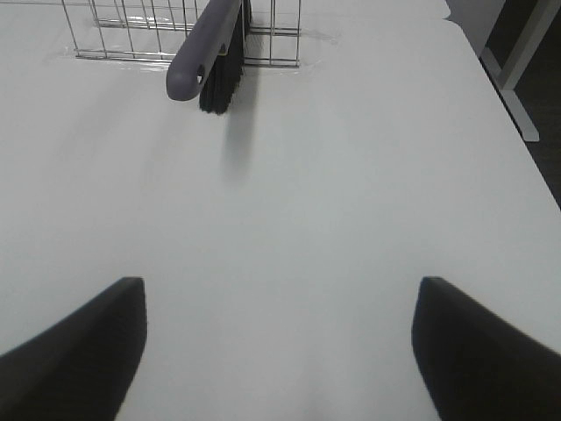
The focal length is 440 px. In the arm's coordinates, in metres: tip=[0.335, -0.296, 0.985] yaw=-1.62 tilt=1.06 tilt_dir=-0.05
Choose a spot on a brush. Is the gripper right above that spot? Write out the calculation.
Brush: pixel (209, 48)
Spot straight below the gripper: below the picture
Gap right in the picture ≈ -0.058 m
Gap up in the picture ≈ 0.295 m
Picture right, in the arm's axes = (cos(yaw), sin(yaw)) = (cos(-1.62), sin(-1.62)) = (-0.049, -0.999)
Picture up, in the arm's axes = (-sin(yaw), cos(yaw)) = (0.999, -0.049)
Move = gap right * picture right + gap up * picture up = -0.058 * (-0.049, -0.999) + 0.295 * (0.999, -0.049) = (0.298, 0.043) m
Target = tip + move = (0.335, -0.296) + (0.298, 0.043) = (0.633, -0.253) m
Distance to move = sqrt(0.298^2 + 0.043^2) = 0.301 m
Lined up (within 0.02 m)? 0.301 >= 0.02, so no
